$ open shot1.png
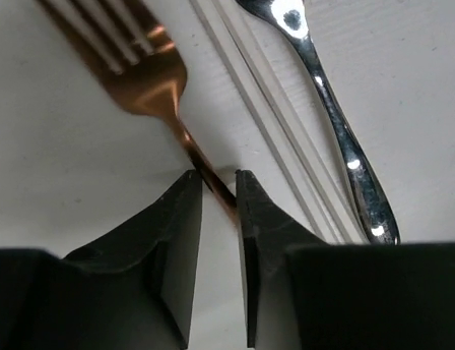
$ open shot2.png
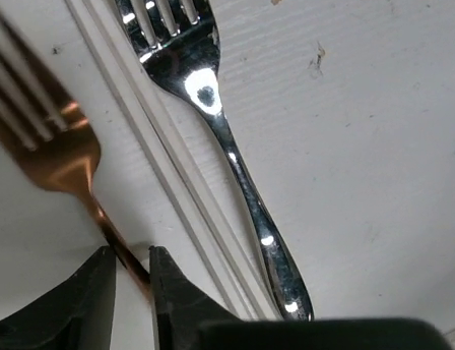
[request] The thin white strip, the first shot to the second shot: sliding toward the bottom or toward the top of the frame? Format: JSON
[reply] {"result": "toward the bottom"}
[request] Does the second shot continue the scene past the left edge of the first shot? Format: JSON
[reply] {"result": "no"}
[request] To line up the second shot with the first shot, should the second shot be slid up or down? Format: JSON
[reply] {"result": "up"}
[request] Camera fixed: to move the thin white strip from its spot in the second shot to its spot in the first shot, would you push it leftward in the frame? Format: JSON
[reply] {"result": "no"}
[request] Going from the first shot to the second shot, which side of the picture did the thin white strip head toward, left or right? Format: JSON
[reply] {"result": "left"}
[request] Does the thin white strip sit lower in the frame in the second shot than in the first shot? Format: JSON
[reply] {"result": "yes"}
